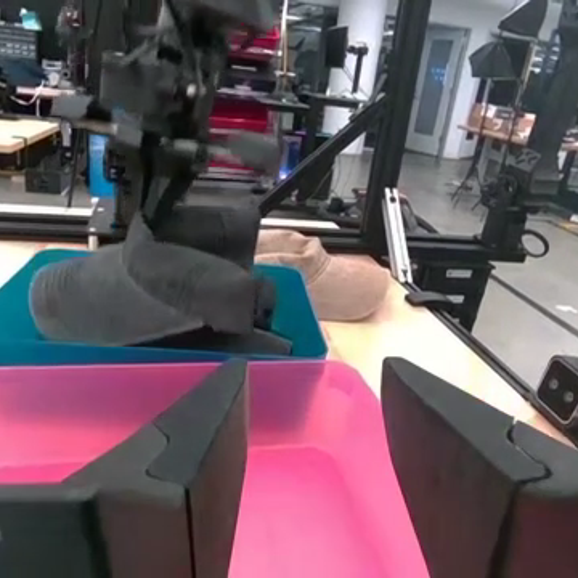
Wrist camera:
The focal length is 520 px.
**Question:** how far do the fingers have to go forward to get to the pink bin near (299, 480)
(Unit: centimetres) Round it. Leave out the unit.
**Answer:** 19

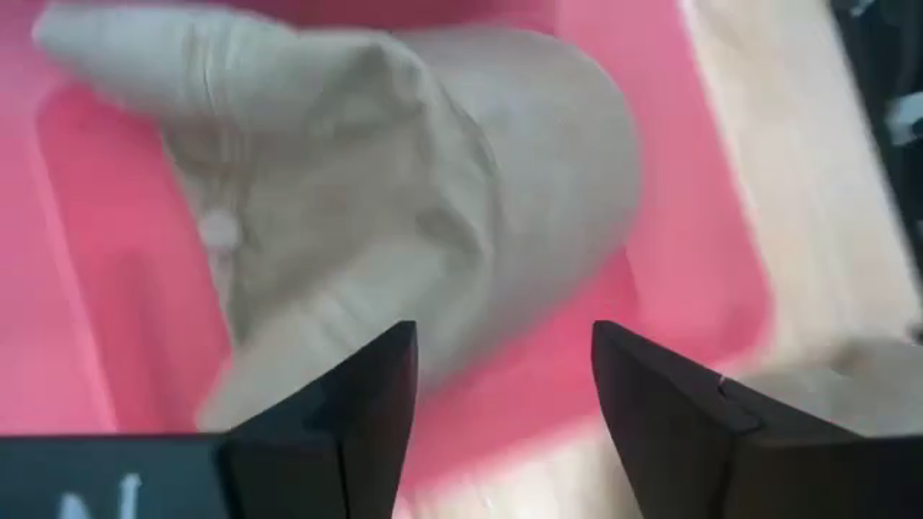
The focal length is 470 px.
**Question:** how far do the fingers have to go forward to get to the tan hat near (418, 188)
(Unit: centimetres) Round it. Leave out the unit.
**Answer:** 6

